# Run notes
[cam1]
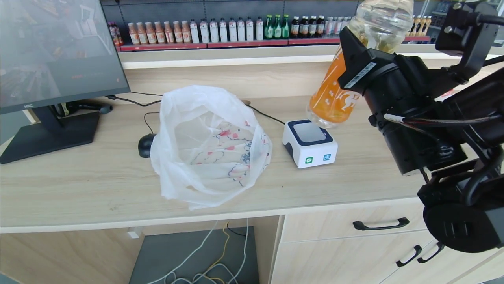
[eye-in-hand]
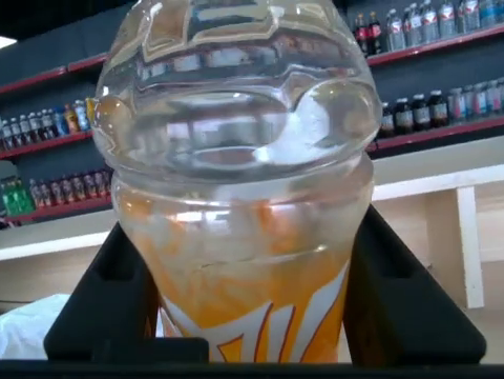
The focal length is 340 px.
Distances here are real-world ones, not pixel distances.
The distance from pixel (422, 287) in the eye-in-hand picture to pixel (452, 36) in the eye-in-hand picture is 177.7 centimetres.
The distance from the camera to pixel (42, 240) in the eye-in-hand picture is 50.6 centimetres.
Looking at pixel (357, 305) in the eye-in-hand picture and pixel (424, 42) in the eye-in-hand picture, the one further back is pixel (424, 42) in the eye-in-hand picture.
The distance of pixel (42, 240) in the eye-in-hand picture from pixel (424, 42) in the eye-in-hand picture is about 162.9 centimetres.
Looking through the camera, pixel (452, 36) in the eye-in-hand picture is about 152.4 centimetres away.
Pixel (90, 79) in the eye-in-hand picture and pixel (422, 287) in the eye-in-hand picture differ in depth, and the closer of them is pixel (422, 287) in the eye-in-hand picture.
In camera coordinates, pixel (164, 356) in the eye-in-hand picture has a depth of 5.9 centimetres.
